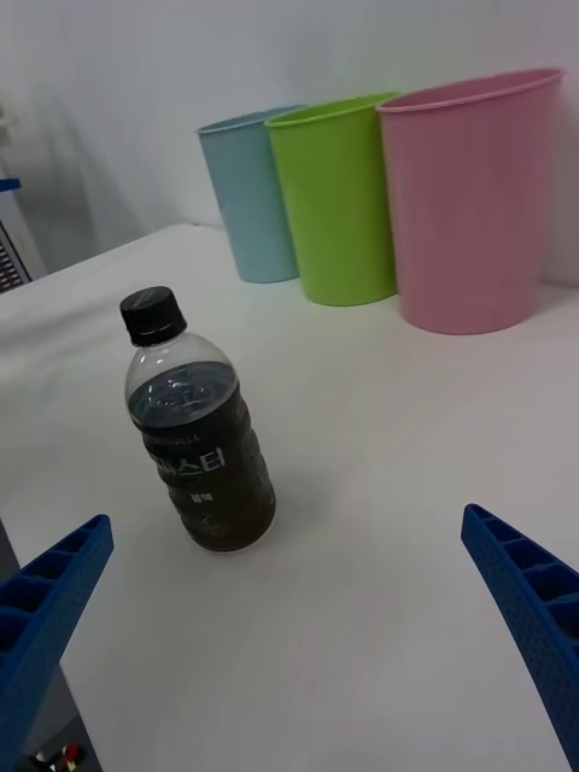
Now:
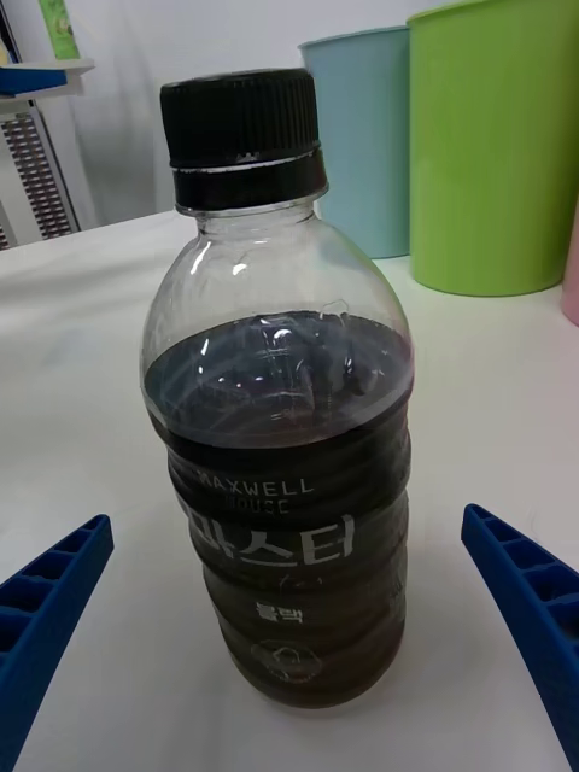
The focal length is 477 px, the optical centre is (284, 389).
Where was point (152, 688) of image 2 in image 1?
[153, 560]
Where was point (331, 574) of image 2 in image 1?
[218, 474]
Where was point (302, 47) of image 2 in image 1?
[199, 133]
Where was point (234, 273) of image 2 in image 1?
[157, 363]
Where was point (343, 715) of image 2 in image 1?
[247, 551]
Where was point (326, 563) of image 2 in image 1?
[214, 470]
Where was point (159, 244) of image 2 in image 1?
[108, 285]
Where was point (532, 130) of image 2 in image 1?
[355, 195]
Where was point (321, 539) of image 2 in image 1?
[209, 458]
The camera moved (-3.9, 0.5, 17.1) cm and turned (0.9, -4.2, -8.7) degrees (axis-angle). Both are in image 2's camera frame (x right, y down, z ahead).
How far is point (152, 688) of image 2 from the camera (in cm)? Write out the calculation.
Same point in image 1: (153, 560)
Lens distortion: small
With the camera's turn undone = (153, 560) rotated by (-0.9, 4.2, 8.7) degrees = (165, 546)
Disparity in y = 546 − 688 = -142 px
Pixels from centre = 546 − 389 = 157 px
Depth = (focal length × move down − pixels from centre × move ahead) ÷ disparity = (477 × 0.5 − 157 × 17.1) ÷ (-142) = (238.5 − 2684.7) ÷ (-142) = -2446.2 ÷ (-142) = 17.2 cm
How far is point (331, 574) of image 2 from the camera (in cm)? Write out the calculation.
Same point in image 1: (218, 474)
Lens distortion: small
With the camera's turn undone = (218, 474) rotated by (-0.9, 4.2, 8.7) degrees = (241, 473)
Disparity in y = 473 − 574 = -101 px
Pixels from centre = 473 − 389 = 84 px
Depth = (focal length × move down − pixels from centre × move ahead) ÷ disparity = (477 × 0.5 − 84 × 17.1) ÷ (-101) = (238.5 − 1436.4) ÷ (-101) = -1197.9 ÷ (-101) = 11.9 cm
